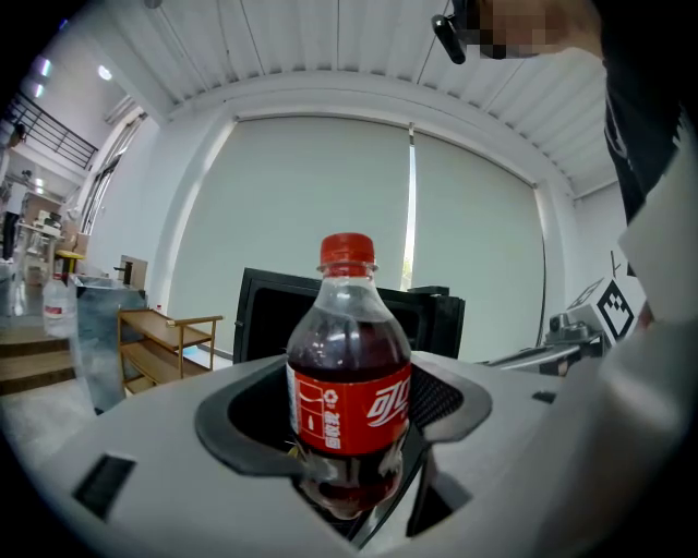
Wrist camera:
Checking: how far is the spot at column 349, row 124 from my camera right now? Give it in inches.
47.0 in
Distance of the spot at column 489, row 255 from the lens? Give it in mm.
1114 mm
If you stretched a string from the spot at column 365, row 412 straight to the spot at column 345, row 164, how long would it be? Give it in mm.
1426 mm
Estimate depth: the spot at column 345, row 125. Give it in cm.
119.0 cm
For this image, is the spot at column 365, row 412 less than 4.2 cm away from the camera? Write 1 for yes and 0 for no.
0
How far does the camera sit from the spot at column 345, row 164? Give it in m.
1.138 m
